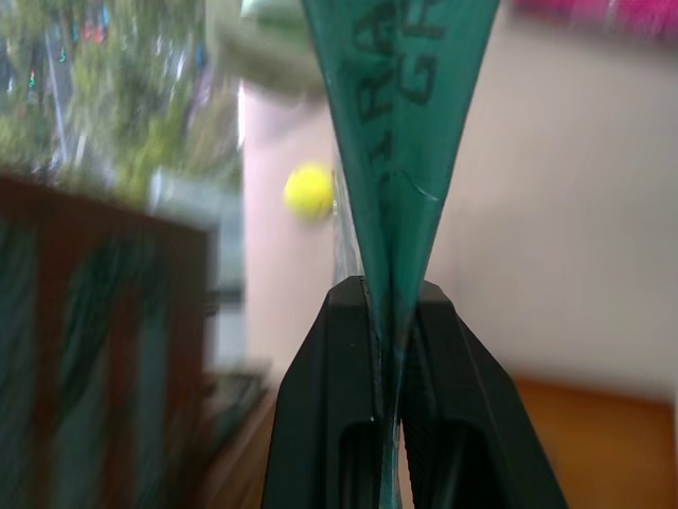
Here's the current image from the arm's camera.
* **the point at 634,22 vs the point at 524,413 closest:** the point at 524,413
* **the point at 411,313 depth estimate:** 2.7 inches
* **d(the point at 316,174, the point at 380,248):** 17.4 inches
* **which farther the point at 661,22 or the point at 380,248:** the point at 661,22
* **the point at 316,174 depth:** 19.6 inches
* **the point at 430,168 z distance from camera:** 2.7 inches
